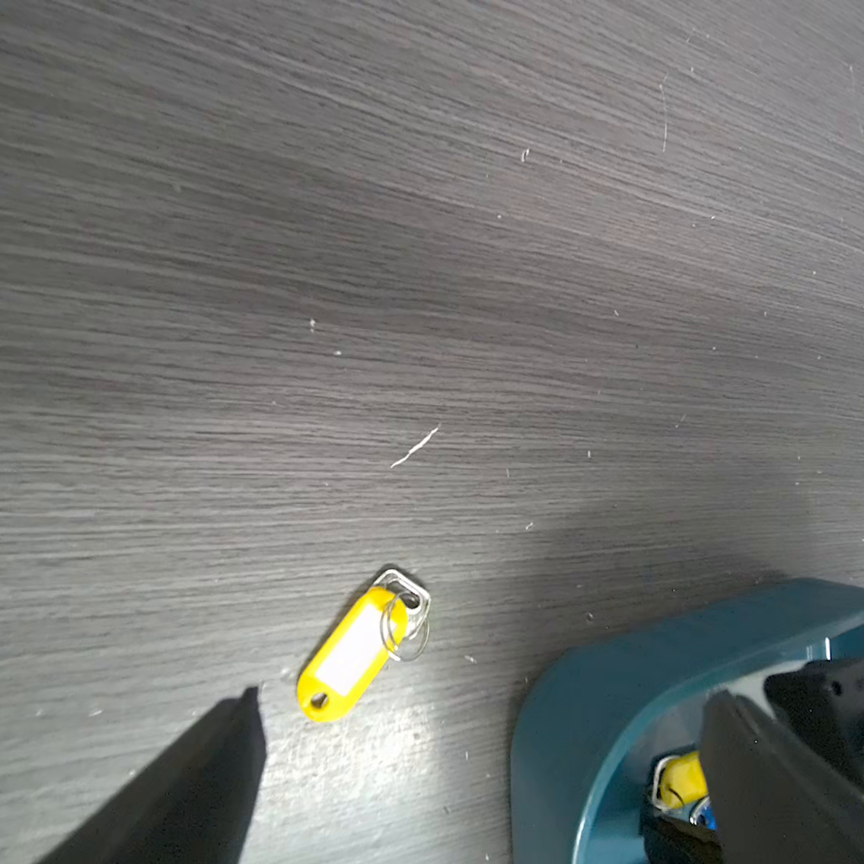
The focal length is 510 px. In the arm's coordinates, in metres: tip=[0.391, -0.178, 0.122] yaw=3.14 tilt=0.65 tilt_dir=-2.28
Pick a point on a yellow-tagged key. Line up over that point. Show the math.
Yellow-tagged key: at (380, 629)
Going straight down, the gripper lands at: (346, 590)
Gap right in the picture ~ 0.012 m
Gap up in the picture ~ -0.014 m
Picture right, in the arm's axes = (cos(yaw), sin(yaw)) = (cos(3.14), sin(3.14)) = (-1.000, 0.002)
Picture up, in the arm's axes = (-sin(yaw), cos(yaw)) = (-0.002, -1.000)
Move = gap right * picture right + gap up * picture up = 0.012 * (-1.000, 0.002) + (-0.014) * (-0.002, -1.000) = (-0.012, 0.014) m
Target = tip + move = (0.391, -0.178) + (-0.012, 0.014) = (0.379, -0.164) m
Length of the move = sqrt((-0.012)**2 + 0.014**2) = 0.018 m
Lined up before moving (within 0.02 m)? 0.018 < 0.02, so yes
